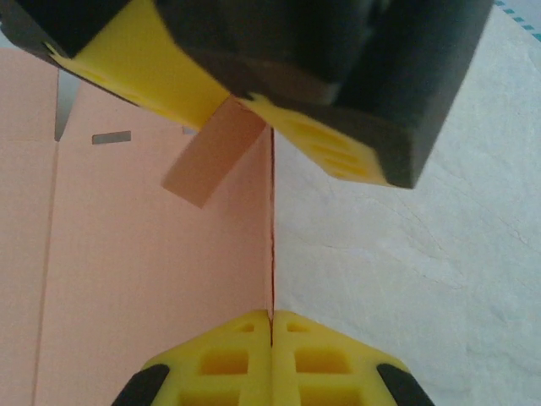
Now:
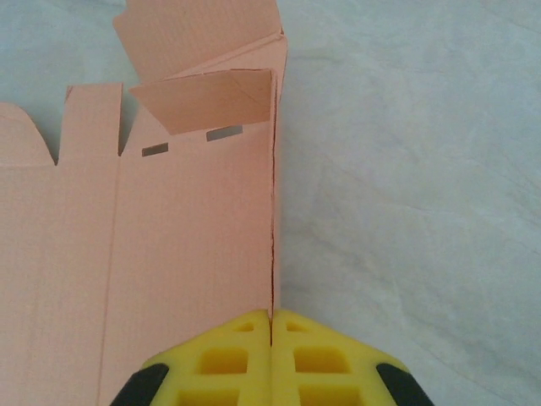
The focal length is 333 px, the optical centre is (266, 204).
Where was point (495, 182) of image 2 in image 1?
[390, 217]
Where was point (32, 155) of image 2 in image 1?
out of view
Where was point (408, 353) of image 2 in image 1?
hidden
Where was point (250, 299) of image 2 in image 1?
hidden
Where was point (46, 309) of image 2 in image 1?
out of view
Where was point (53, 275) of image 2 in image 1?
out of view
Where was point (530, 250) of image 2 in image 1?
[420, 275]
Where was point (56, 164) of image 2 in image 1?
out of view
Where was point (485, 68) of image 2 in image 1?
hidden
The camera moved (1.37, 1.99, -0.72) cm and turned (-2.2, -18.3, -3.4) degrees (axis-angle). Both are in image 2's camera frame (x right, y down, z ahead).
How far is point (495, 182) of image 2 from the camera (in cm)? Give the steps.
In image 1: (390, 217)
Lens distortion: small
With the camera's turn undone = (390, 217) rotated by (2.2, 18.3, 3.4) degrees = (532, 218)
Disparity in x = 532 − 495 = 37 px
Pixels from centre = 532 − 266 = 266 px
Depth = (focal length × move right − pixels from centre × move ahead) ÷ disparity = (333 × 1.37 − 266 × (-0.72)) ÷ 37 = (456.21 − (-191.52)) ÷ 37 = 647.73 ÷ 37 = 17.5 cm
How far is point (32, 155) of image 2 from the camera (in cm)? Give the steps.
In image 1: out of view, so can't triangulate
Depth by eye ≈ 19.0 cm
